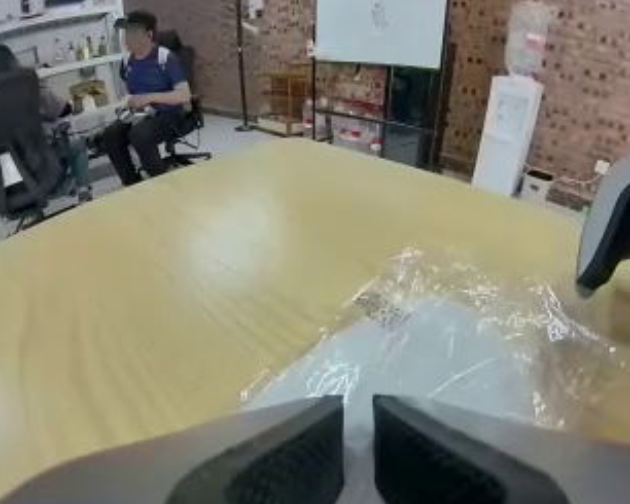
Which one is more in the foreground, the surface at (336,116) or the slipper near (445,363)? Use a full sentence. Depth-wise, of the surface at (336,116) and the slipper near (445,363), the nearer is the slipper near (445,363).
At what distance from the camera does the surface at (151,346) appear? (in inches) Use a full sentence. The camera is separated from the surface at (151,346) by 7.0 in.
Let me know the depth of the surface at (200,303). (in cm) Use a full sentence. The z-distance from the camera to the surface at (200,303) is 20.6 cm.
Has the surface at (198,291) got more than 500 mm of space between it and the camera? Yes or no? No.
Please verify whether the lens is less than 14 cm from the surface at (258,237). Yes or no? No.
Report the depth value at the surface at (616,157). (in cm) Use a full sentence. In this image, the depth of the surface at (616,157) is roughly 150.7 cm.
